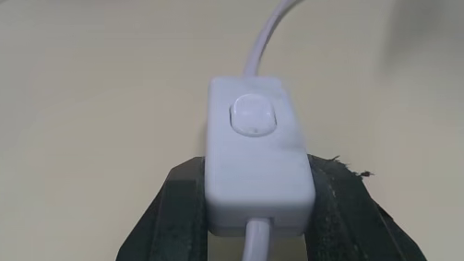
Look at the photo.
[request] width of the white oblong switch, in m? A rough figure will do. Just the number.
[reply] 0.01
[request] How far is the white oblong switch from me, looking through this camera, in m? A rough figure will do. Just the number.
[reply] 0.09
